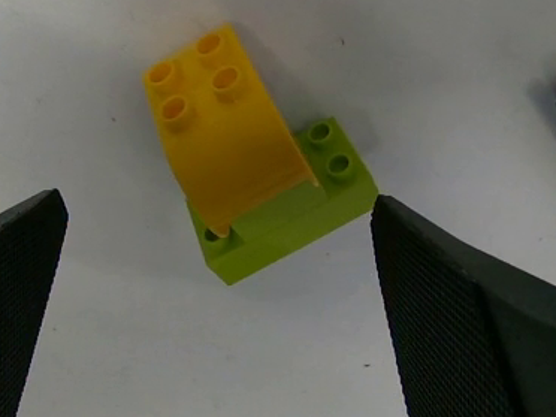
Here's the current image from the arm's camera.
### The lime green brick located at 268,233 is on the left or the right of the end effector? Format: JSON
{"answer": "right"}

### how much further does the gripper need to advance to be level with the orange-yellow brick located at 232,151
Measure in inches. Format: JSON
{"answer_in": 0.5}

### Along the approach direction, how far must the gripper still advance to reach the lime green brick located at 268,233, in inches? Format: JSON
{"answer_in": 0.7}

